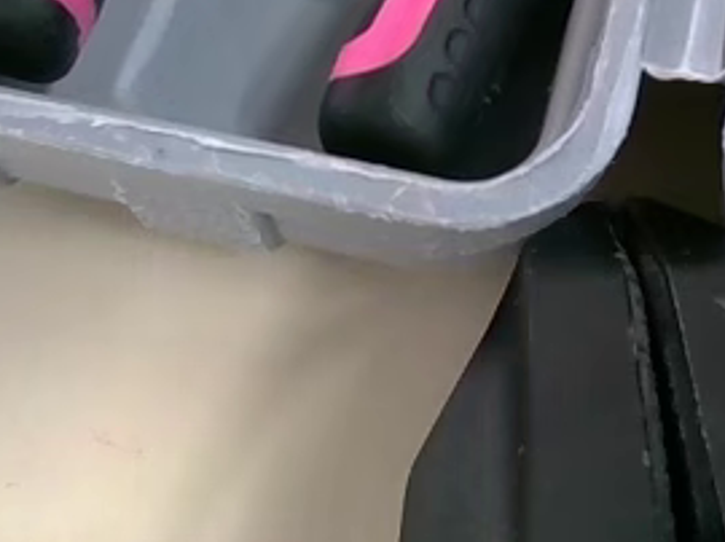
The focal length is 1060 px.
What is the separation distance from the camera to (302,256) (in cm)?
10.8

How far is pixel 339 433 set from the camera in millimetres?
103

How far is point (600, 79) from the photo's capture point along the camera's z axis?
0.080m

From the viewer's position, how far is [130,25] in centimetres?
10.5

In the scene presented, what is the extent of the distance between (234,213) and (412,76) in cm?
1.8

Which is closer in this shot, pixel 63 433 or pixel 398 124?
pixel 398 124

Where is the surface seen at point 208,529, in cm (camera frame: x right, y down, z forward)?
(-1.3, 2.3, 10.2)

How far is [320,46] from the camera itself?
0.103 m

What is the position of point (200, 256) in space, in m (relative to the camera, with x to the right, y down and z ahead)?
(-0.016, -0.002, 0.109)

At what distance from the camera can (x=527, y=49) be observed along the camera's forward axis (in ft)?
0.313

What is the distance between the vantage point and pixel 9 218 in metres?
0.112

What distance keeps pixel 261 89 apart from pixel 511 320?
0.039m

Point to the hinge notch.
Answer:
[661, 103]

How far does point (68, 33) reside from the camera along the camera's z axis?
0.090 meters

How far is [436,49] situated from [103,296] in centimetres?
4.4

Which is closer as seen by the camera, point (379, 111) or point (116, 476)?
point (379, 111)

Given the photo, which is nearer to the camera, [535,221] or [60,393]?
[535,221]

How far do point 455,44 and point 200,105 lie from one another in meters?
0.030
